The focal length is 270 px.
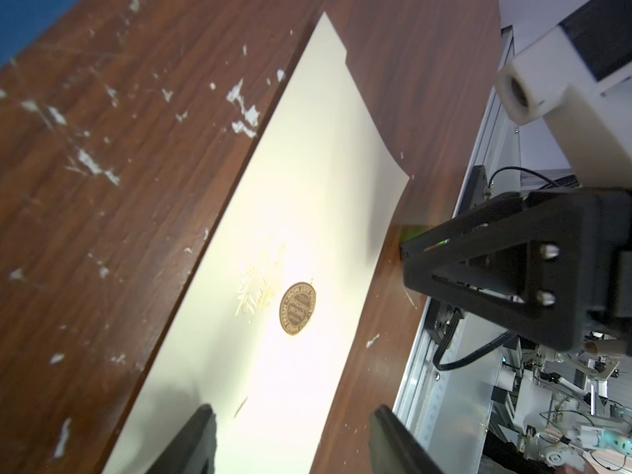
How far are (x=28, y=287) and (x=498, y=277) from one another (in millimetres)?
197

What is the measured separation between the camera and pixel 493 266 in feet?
0.512

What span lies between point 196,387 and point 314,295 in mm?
71

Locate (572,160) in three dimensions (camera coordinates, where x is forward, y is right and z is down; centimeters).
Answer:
(16.0, 13.5, -3.7)

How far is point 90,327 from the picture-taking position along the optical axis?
0.072m

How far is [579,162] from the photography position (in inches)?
6.18

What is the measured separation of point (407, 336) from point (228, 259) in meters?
0.199

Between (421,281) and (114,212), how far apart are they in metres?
0.152

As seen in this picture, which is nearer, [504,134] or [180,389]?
[180,389]

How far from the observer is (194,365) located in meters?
0.095

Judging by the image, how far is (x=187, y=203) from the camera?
0.092 metres

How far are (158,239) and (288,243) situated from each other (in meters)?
0.059

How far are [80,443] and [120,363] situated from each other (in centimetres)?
2.3

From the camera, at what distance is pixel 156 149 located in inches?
3.33

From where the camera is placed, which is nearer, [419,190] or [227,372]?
[227,372]

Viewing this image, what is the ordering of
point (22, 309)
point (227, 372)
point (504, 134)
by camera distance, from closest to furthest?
1. point (22, 309)
2. point (227, 372)
3. point (504, 134)

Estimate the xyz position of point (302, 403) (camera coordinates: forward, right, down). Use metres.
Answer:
(0.143, -0.008, 0.086)

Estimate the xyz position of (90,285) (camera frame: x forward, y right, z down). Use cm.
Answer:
(7.2, -6.6, 1.3)

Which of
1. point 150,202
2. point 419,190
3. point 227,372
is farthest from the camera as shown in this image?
point 419,190

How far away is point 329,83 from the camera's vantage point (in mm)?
145

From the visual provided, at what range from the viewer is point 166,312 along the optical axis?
3.43 inches

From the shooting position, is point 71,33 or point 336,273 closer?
point 71,33

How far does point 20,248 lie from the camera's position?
6.1cm
